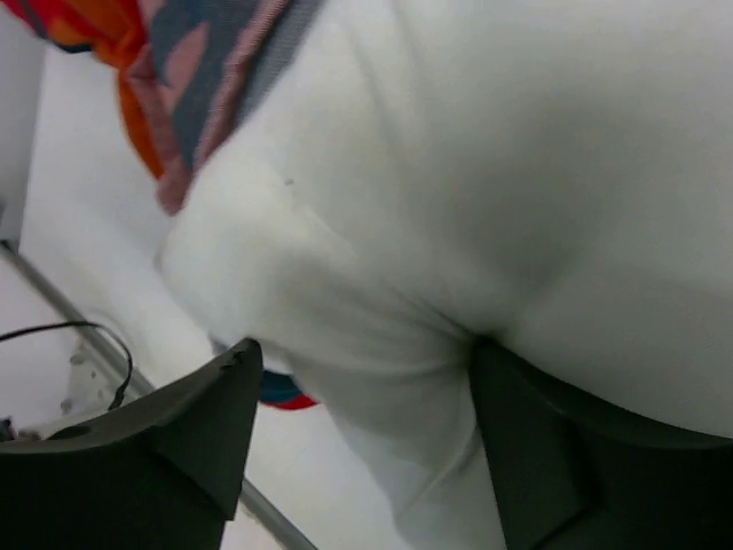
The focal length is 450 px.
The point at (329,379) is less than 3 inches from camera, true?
Nope.
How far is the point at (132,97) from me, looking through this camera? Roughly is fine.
Approx. 13 inches.
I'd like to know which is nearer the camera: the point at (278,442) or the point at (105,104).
The point at (278,442).
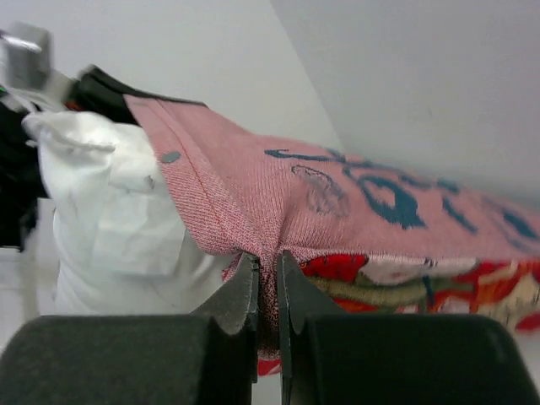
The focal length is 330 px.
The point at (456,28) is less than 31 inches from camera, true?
Yep.
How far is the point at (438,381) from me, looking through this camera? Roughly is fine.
Approx. 1 inch.
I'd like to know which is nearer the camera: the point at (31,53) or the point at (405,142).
The point at (31,53).
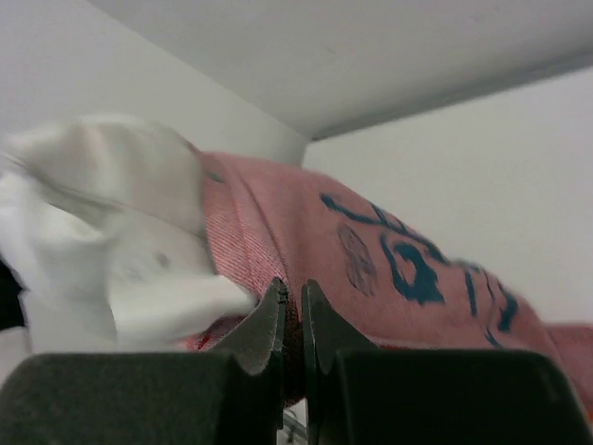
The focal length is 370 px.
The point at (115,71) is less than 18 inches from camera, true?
Nope.
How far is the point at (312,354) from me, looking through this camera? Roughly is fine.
Approx. 3 inches.
